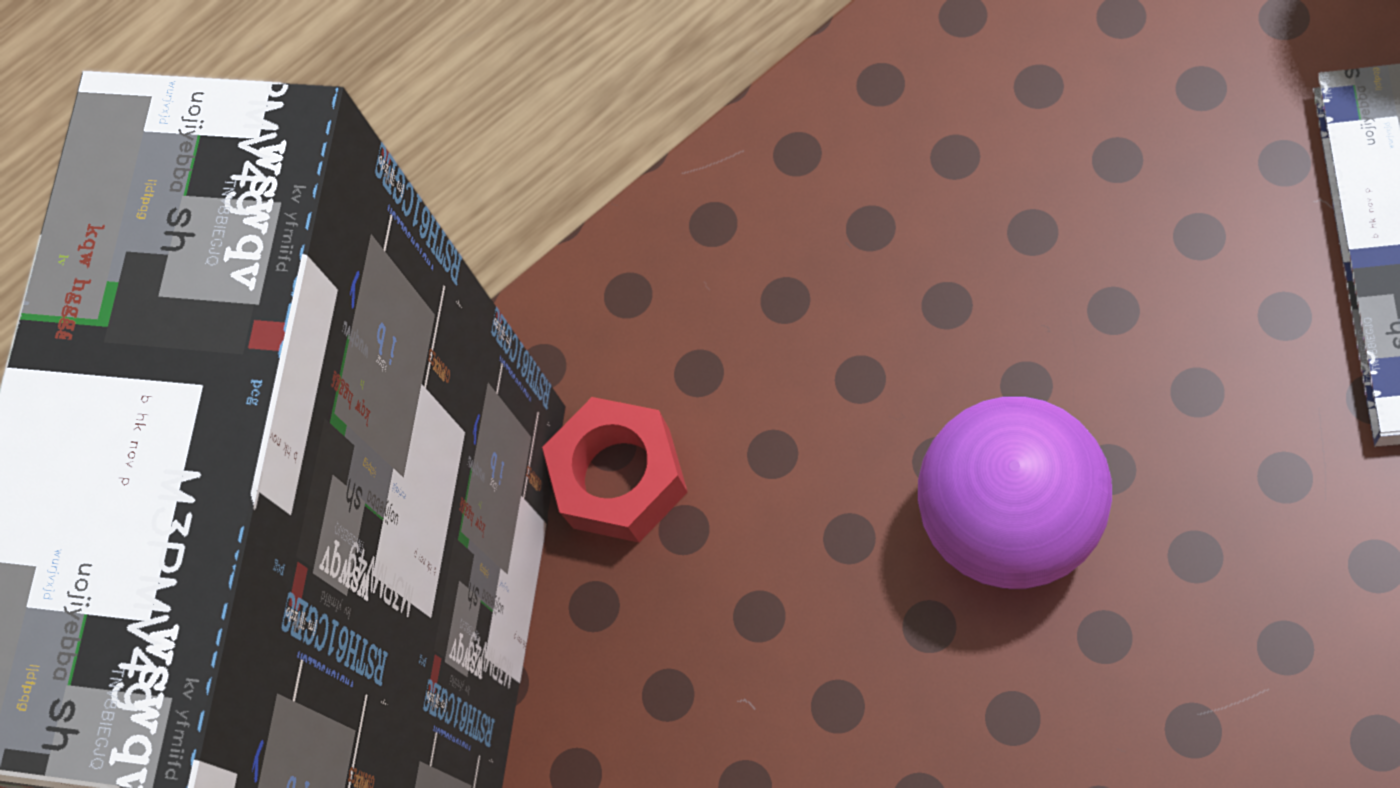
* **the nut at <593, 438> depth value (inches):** 24.0
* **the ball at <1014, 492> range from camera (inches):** 21.3
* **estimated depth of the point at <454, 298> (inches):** 19.9
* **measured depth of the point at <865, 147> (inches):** 25.3
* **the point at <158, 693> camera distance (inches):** 14.9
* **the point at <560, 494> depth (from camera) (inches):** 23.5
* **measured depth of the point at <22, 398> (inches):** 15.9
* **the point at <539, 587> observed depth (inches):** 24.1
